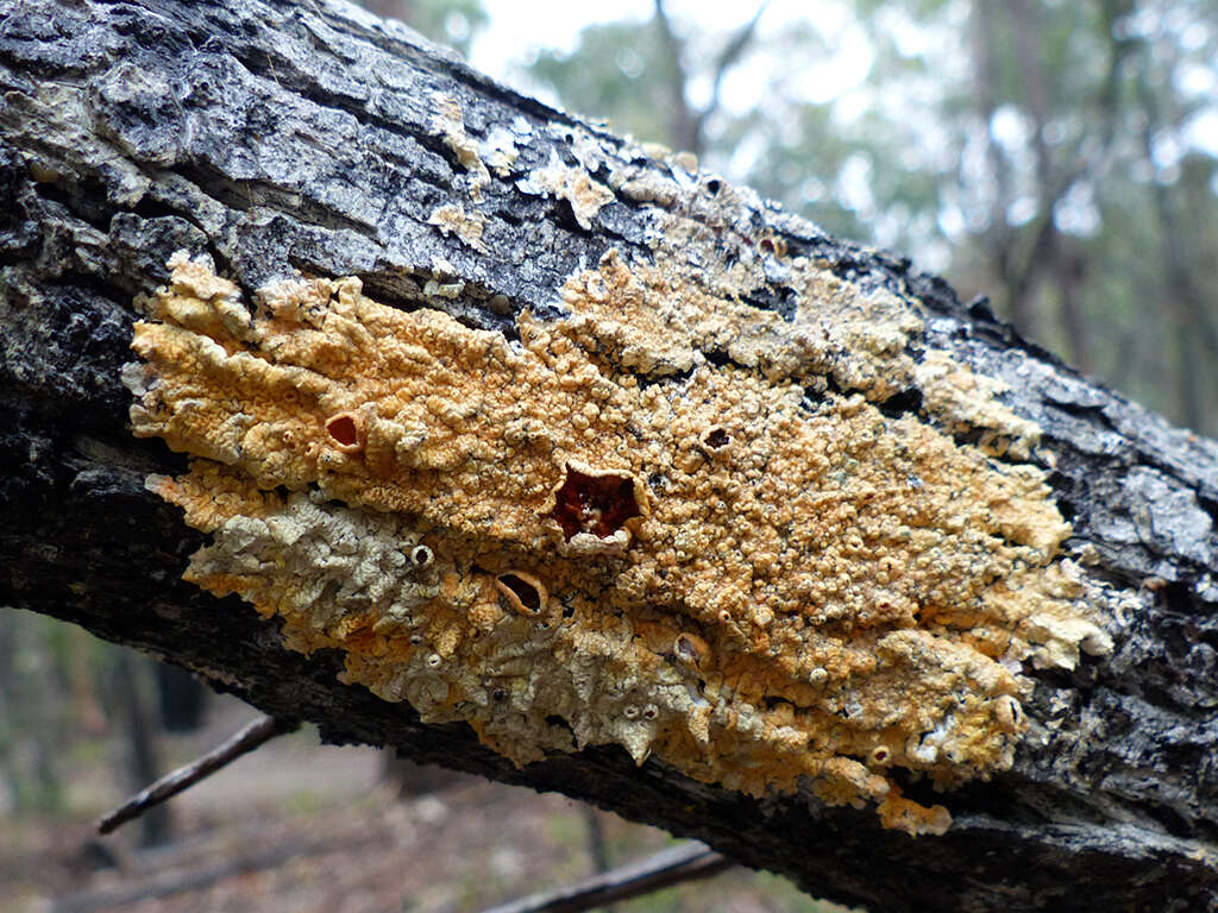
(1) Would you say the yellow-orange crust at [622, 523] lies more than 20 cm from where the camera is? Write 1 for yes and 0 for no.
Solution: 0
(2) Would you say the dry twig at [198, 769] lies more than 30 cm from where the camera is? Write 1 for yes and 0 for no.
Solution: 0
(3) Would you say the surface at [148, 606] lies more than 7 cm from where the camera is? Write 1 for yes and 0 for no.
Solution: 1
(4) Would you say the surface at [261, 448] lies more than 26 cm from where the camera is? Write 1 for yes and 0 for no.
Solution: 0
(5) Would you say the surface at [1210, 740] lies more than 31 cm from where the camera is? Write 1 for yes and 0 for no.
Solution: 0
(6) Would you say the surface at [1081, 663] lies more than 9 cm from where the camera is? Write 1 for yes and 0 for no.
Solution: 1
